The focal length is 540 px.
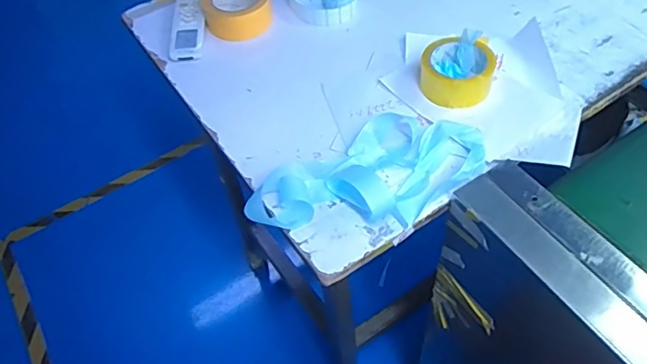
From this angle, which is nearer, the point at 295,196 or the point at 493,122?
the point at 295,196

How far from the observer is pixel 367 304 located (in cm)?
143.6

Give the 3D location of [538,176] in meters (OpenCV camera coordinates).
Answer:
(0.263, -0.007, 0.661)

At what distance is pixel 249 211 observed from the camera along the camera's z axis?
64.6 cm

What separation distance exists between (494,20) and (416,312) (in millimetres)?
627

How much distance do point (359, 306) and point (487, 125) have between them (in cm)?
83.6

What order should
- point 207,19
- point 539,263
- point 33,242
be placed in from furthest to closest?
point 33,242 → point 207,19 → point 539,263

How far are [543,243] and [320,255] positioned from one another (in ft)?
0.800

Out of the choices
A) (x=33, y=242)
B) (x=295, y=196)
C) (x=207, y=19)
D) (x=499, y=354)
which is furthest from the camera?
(x=33, y=242)

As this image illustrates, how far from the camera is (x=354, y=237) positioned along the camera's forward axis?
2.068ft

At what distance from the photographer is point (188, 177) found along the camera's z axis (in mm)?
1708

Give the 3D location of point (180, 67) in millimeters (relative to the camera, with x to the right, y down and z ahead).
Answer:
(-223, -177, 842)

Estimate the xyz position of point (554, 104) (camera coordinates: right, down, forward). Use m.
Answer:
(0.311, -0.104, 0.730)

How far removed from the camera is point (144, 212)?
1.677 m

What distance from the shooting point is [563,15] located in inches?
33.64

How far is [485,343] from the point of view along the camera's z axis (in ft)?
3.753

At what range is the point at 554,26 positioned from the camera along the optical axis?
0.838 metres

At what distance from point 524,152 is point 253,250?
89.8 cm

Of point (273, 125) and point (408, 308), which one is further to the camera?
point (408, 308)

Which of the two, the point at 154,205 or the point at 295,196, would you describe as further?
the point at 154,205

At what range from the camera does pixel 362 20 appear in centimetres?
87.1

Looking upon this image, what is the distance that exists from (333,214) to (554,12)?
1.693 feet

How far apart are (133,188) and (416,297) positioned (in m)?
0.990
